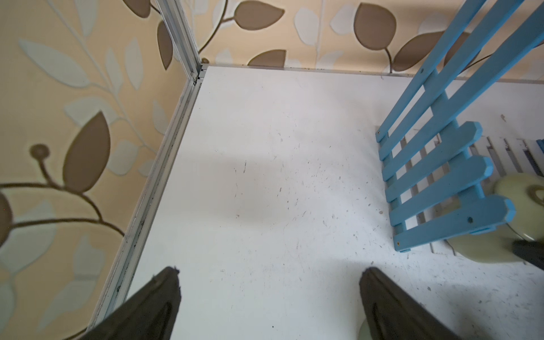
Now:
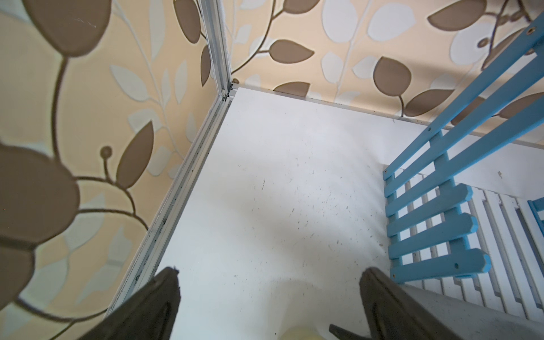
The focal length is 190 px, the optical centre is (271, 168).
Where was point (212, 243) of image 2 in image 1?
[193, 239]
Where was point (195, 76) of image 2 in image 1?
[153, 58]
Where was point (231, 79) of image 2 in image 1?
[200, 59]
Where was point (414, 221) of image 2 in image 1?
[415, 180]
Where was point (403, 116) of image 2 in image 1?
[392, 71]
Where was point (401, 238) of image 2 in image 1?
[402, 201]
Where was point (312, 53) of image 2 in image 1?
[282, 12]
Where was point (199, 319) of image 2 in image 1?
[187, 324]
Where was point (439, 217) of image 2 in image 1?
[441, 169]
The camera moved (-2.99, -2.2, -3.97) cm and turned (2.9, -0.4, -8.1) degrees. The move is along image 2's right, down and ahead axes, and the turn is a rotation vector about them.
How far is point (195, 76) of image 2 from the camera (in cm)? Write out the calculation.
In image 1: (153, 58)
Lens distortion: small, but non-square pixels can throw off triangulation
Estimated depth: about 42.8 cm
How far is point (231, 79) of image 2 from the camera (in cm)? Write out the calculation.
In image 1: (200, 59)
Lens distortion: small, but non-square pixels can throw off triangulation
Estimated depth: about 55.1 cm
